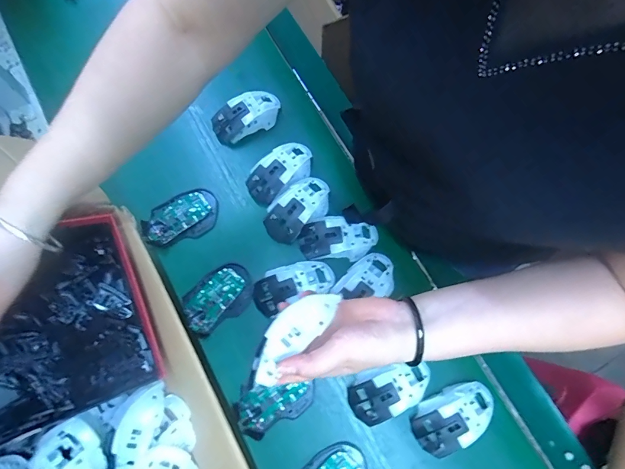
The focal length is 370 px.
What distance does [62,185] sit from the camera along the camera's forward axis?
299 mm

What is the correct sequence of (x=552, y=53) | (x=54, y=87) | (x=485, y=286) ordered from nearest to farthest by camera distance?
(x=552, y=53) < (x=485, y=286) < (x=54, y=87)

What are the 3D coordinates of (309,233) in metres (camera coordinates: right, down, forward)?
(-0.005, -0.002, 0.550)

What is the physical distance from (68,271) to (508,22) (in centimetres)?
44.9

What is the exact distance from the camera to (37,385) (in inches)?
14.88

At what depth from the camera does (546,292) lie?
0.30 meters

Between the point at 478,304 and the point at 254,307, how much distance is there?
1.074ft

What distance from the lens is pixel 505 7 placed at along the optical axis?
0.18 metres

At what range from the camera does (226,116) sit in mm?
599

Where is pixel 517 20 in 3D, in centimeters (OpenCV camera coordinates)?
(10.0, -10.4, 18.4)

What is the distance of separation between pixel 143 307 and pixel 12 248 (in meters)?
0.16

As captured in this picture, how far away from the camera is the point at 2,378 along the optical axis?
1.215ft

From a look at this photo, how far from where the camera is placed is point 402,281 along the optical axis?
571 mm

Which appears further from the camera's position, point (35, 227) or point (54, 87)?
point (54, 87)

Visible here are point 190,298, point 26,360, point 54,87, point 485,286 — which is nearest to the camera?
point 485,286

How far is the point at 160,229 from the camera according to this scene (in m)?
0.55

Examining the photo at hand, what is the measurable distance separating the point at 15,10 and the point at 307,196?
27.83 inches

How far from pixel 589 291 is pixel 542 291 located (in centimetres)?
3.4

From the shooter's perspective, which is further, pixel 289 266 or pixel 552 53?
pixel 289 266

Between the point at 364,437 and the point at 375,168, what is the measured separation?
0.35 meters

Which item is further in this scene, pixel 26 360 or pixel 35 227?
pixel 26 360

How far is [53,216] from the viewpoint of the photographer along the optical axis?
0.980ft

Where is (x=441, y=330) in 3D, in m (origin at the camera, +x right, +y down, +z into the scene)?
(0.109, 0.081, 0.309)
